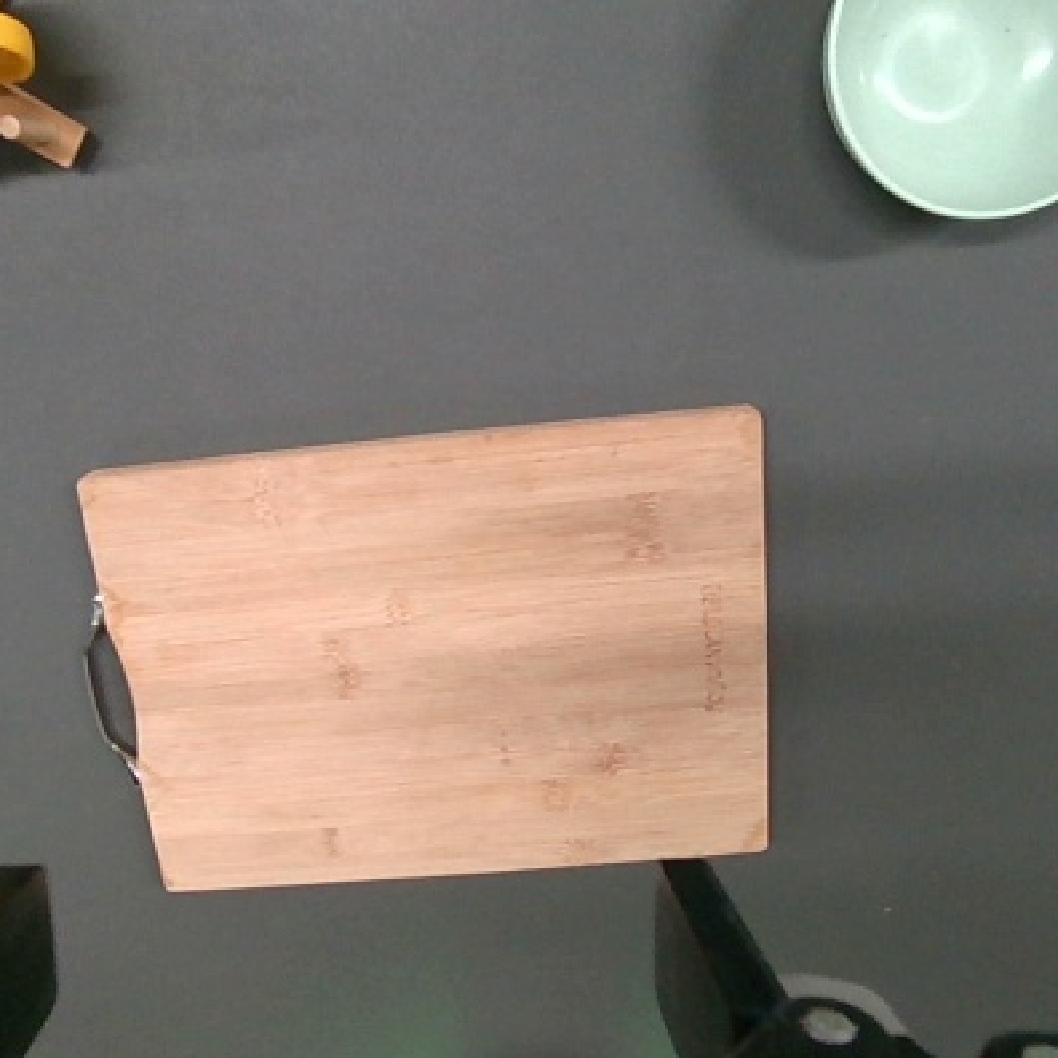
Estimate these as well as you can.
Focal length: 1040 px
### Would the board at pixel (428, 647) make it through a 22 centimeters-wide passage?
No

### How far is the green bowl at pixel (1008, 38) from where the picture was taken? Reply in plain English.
43.5 centimeters from the camera.

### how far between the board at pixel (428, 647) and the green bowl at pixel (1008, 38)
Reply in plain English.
Roughly 37.3 centimeters.

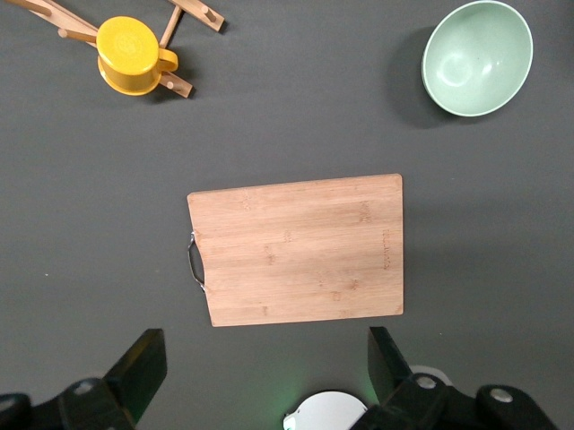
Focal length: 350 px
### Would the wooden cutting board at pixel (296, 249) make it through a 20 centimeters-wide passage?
No

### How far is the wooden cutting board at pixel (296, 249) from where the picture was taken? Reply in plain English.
55.9 centimeters from the camera.

